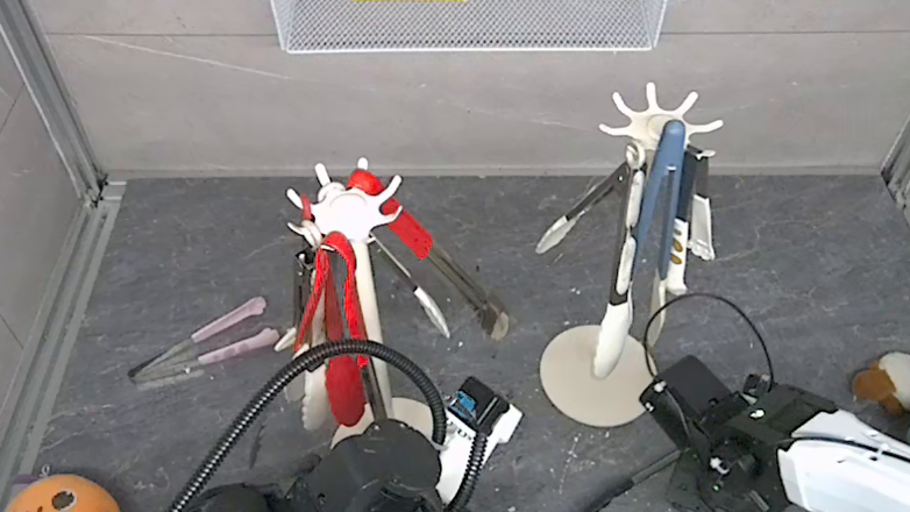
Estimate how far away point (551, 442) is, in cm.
96.6
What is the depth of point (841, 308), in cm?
108.6
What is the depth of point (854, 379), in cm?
100.2
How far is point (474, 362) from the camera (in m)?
1.035
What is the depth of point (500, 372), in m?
1.028
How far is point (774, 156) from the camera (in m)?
1.257
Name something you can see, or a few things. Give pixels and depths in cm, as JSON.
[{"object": "red handled steel tongs", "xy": [422, 246], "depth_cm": 75.0}]
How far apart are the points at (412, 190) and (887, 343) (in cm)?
65.3
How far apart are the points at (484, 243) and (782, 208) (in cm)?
42.8
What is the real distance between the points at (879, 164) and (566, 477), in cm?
72.4
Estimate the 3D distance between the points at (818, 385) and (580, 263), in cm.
32.6
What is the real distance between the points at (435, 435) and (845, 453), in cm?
28.0
